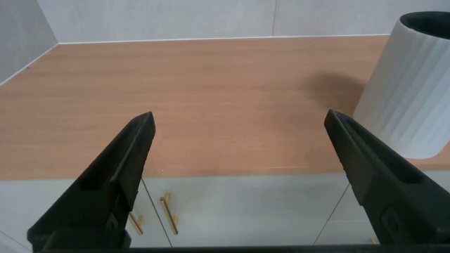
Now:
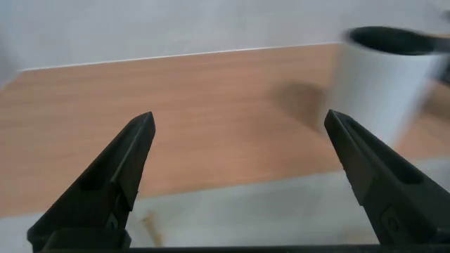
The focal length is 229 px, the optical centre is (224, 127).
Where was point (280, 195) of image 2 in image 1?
[301, 191]
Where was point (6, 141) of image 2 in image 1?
[37, 109]
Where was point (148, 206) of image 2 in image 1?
[163, 185]
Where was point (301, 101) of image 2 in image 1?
[333, 94]
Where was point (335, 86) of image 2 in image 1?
[375, 78]
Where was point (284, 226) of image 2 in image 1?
[300, 224]
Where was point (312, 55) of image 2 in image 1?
[349, 47]
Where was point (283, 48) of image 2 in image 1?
[318, 38]
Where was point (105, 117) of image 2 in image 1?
[129, 94]
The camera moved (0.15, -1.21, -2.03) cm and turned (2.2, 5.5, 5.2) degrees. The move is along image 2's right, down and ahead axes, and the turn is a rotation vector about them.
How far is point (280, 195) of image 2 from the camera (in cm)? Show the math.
Match in image 1: (301, 191)
Lens distortion: small
Without the rotation = (301, 191) rotated by (-2.2, -5.5, -5.2) degrees = (284, 192)
Parallax in x = 284 - 280 = 4 px, too small to triangulate
Estimated depth ~ 46.1 cm
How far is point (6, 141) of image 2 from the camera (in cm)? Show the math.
Match in image 1: (37, 109)
Lens distortion: small
Without the rotation = (37, 109) rotated by (-2.2, -5.5, -5.2) degrees = (-3, 136)
Parallax in x = -3 - 6 = -9 px, too small to triangulate
Estimated depth ~ 50.0 cm
